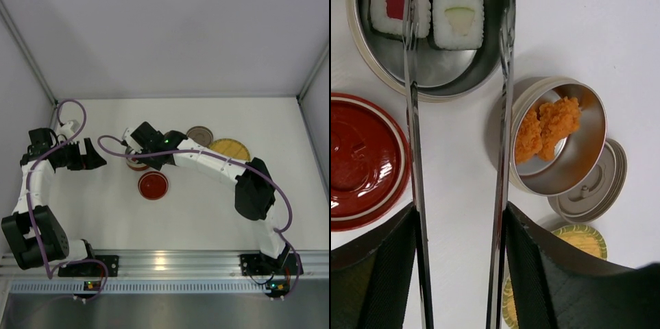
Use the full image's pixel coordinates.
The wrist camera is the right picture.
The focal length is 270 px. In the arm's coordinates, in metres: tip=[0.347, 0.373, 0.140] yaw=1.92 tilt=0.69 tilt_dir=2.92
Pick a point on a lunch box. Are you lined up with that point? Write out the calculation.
Lunch box: pixel (447, 69)
Spot straight below the gripper: (412, 156)
Offset right in the image ≈ 0.035 m
Offset up in the image ≈ 0.076 m
Image right, in the arm's axes = (cos(yaw), sin(yaw)) = (cos(1.92), sin(1.92)) = (-0.342, 0.940)
Image up, in the arm's axes = (-sin(yaw), cos(yaw)) = (-0.940, -0.342)
Move = offset right · image right + offset up · image up = 0.035 · (-0.342, 0.940) + 0.076 · (-0.940, -0.342) = (-0.083, 0.007) m
Target = tip + move = (0.347, 0.373) + (-0.083, 0.007) = (0.264, 0.380) m
Length of the move = √((-0.083)² + 0.007²) = 0.083 m
Lined up (within 0.02 m)? 0.083 ≥ 0.02, so no
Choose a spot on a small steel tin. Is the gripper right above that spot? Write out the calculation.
Small steel tin: pixel (576, 172)
Spot straight below the gripper: (412, 156)
Offset right in the image ≈ 0.167 m
Offset up in the image ≈ -0.026 m
Image right, in the arm's axes = (cos(yaw), sin(yaw)) = (cos(1.92), sin(1.92)) = (-0.342, 0.940)
Image up, in the arm's axes = (-sin(yaw), cos(yaw)) = (-0.940, -0.342)
Move = offset right · image right + offset up · image up = 0.167 · (-0.342, 0.940) + (-0.026) · (-0.940, -0.342) = (-0.033, 0.166) m
Target = tip + move = (0.347, 0.373) + (-0.033, 0.166) = (0.314, 0.539) m
Length of the move = √((-0.033)² + 0.166²) = 0.169 m
Lined up (within 0.02 m)? 0.169 ≥ 0.02, so no
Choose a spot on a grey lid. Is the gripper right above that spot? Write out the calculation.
Grey lid: pixel (604, 186)
Spot straight below the gripper: (412, 156)
Offset right in the image ≈ 0.258 m
Offset up in the image ≈ -0.066 m
Image right, in the arm's axes = (cos(yaw), sin(yaw)) = (cos(1.92), sin(1.92)) = (-0.342, 0.940)
Image up, in the arm's axes = (-sin(yaw), cos(yaw)) = (-0.940, -0.342)
Move = offset right · image right + offset up · image up = 0.258 · (-0.342, 0.940) + (-0.066) · (-0.940, -0.342) = (-0.026, 0.265) m
Target = tip + move = (0.347, 0.373) + (-0.026, 0.265) = (0.321, 0.638) m
Length of the move = √((-0.026)² + 0.265²) = 0.266 m
Lined up (within 0.02 m)? 0.266 ≥ 0.02, so no
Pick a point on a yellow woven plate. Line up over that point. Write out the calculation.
Yellow woven plate: pixel (583, 240)
Spot straight below the gripper: (412, 156)
Offset right in the image ≈ 0.231 m
Offset up in the image ≈ -0.143 m
Image right, in the arm's axes = (cos(yaw), sin(yaw)) = (cos(1.92), sin(1.92)) = (-0.342, 0.940)
Image up, in the arm's axes = (-sin(yaw), cos(yaw)) = (-0.940, -0.342)
Move = offset right · image right + offset up · image up = 0.231 · (-0.342, 0.940) + (-0.143) · (-0.940, -0.342) = (0.055, 0.266) m
Target = tip + move = (0.347, 0.373) + (0.055, 0.266) = (0.402, 0.639) m
Length of the move = √(0.055² + 0.266²) = 0.272 m
Lined up before the move (within 0.02 m)? 0.272 ≥ 0.02, so no
